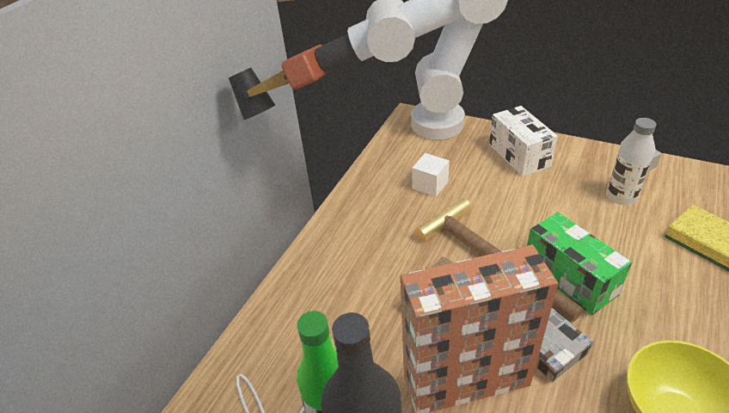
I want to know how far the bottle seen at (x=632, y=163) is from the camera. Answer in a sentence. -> The camera is 88.3 centimetres from the bottle seen at (x=632, y=163).
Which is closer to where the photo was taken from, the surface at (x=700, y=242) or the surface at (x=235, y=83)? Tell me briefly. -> The surface at (x=700, y=242).
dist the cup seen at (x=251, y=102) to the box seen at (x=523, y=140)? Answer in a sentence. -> My estimate is 52.7 centimetres.
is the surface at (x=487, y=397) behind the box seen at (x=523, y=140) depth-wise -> No.
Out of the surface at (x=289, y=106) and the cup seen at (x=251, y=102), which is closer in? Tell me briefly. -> Closer: the cup seen at (x=251, y=102)
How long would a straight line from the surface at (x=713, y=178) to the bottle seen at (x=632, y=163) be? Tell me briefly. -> roughly 21.4 centimetres
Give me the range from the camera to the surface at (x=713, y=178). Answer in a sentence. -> The depth is 97.5 centimetres.
